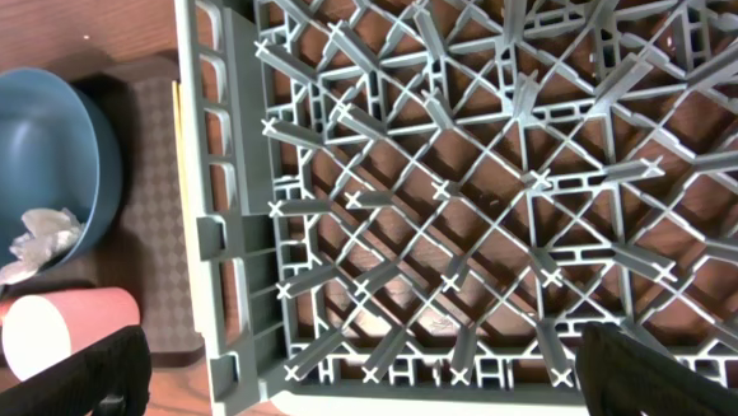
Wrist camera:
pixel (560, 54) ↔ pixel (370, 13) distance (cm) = 14.8
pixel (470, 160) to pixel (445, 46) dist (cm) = 8.6
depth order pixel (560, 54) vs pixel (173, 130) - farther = pixel (173, 130)
